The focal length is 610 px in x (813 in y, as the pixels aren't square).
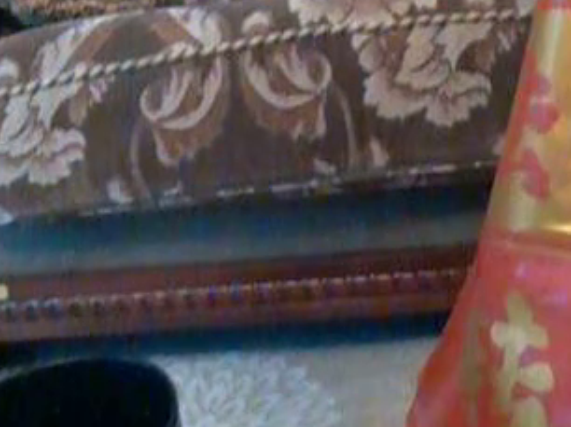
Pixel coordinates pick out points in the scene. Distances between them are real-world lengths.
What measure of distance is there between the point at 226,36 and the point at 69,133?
259 millimetres

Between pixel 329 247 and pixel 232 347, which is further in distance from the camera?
pixel 232 347

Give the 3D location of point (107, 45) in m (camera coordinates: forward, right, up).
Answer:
(0.962, -0.261, 0.188)

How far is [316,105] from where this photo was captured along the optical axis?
0.897 m

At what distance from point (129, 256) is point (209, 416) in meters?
0.250

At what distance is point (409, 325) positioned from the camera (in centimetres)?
114.4

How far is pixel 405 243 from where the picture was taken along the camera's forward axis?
3.344 ft

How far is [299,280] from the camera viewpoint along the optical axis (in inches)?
41.13

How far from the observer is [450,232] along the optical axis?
1.003 metres

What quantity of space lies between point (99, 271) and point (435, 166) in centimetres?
59.7

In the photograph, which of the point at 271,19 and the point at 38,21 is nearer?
the point at 271,19

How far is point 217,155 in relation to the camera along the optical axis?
3.043ft

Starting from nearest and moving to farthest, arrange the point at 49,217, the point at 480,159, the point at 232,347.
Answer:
the point at 480,159
the point at 49,217
the point at 232,347

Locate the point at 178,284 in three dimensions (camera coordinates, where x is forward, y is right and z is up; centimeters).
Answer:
(107.3, -17.9, -9.3)

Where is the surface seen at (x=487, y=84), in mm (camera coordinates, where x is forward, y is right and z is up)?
(858, 296, 141)

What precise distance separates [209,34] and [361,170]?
10.66 inches

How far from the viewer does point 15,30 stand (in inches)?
43.77

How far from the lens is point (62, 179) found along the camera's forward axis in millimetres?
967

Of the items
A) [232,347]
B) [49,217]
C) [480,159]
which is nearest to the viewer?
[480,159]

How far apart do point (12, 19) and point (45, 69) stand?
20.2 cm

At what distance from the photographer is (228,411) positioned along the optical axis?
1.027 meters

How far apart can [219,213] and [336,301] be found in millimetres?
228

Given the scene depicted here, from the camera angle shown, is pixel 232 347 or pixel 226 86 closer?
pixel 226 86
